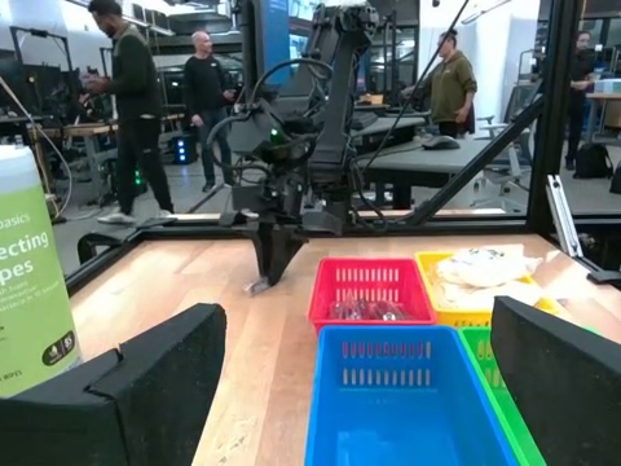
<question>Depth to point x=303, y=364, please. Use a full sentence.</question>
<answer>Point x=303, y=364 appears at a camera distance of 413 millimetres.</answer>
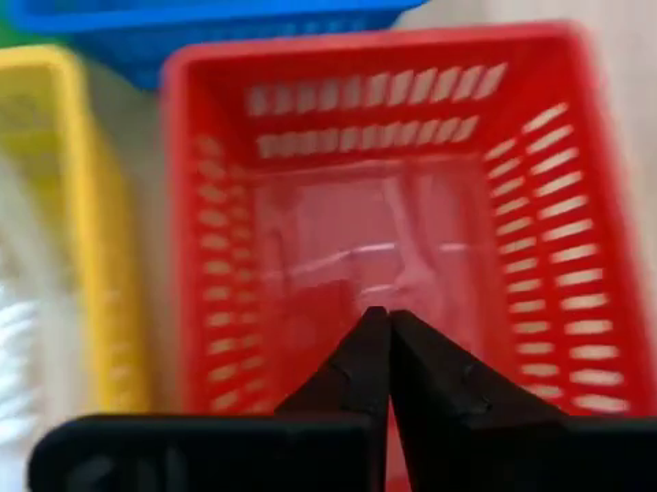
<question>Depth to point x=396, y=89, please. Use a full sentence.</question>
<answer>Point x=396, y=89 appears at a camera distance of 129 millimetres.</answer>
